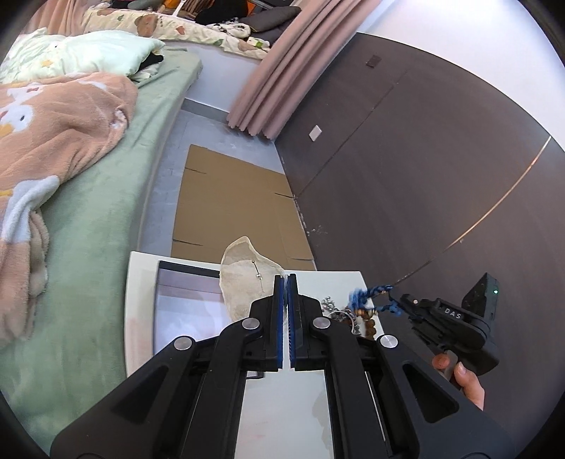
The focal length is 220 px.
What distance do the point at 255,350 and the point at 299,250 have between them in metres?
1.06

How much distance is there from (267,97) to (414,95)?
99.9 centimetres

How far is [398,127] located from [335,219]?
0.55m

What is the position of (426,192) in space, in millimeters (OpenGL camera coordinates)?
(548, 129, -689)

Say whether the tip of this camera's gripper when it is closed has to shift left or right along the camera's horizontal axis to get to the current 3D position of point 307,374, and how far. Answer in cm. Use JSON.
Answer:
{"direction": "right", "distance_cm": 3.6}

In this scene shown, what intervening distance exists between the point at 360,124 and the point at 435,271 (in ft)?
2.68

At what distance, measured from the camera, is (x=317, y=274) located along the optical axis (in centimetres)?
40.3

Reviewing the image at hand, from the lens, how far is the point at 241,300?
0.17m

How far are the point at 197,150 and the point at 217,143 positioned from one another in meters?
0.21

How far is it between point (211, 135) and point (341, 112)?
0.88 m

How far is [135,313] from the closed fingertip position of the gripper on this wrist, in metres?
0.19

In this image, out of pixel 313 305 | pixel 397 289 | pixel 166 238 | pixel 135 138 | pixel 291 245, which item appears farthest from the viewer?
pixel 291 245

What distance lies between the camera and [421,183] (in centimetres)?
71.2

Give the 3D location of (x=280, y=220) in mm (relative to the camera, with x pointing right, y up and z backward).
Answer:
(-10, 35, -1197)

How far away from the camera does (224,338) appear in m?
0.07

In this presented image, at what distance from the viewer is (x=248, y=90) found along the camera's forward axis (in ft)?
4.15

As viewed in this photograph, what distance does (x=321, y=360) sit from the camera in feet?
0.21

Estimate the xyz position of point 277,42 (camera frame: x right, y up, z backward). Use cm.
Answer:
(-3.8, 122.8, -106.0)

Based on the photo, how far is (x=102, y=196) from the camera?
24.7 centimetres

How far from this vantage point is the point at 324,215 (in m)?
1.14

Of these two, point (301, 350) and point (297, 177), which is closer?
point (301, 350)

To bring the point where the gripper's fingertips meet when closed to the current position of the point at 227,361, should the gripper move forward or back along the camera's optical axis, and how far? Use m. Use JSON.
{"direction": "back", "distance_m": 0.073}

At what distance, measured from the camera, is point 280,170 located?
1556 millimetres

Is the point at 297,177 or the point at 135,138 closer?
the point at 135,138

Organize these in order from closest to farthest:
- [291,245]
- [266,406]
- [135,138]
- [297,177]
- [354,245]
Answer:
[266,406]
[135,138]
[354,245]
[291,245]
[297,177]

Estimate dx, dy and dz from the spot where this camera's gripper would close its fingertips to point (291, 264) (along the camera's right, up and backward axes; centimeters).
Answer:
(4.1, -14.8, -90.0)

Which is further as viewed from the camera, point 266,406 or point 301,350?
point 266,406
